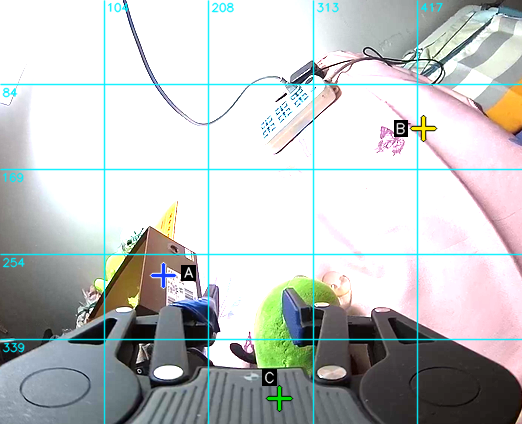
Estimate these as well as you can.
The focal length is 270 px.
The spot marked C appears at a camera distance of 47 millimetres.
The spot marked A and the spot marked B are 420 millimetres apart.
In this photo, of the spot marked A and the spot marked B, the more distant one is the spot marked A.
